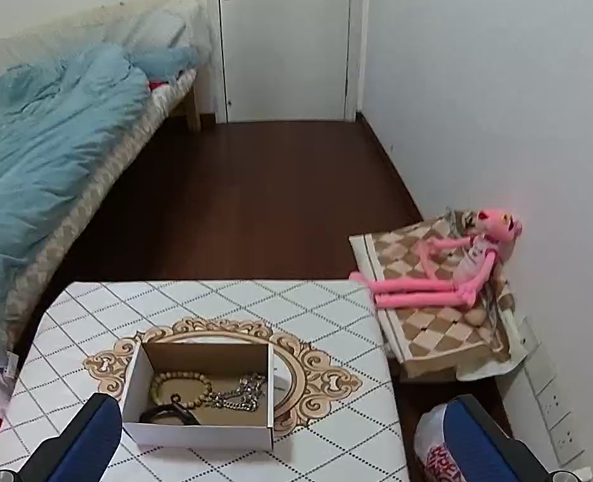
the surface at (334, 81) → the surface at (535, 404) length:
87 inches
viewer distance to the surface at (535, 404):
27 inches
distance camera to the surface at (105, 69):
58 inches
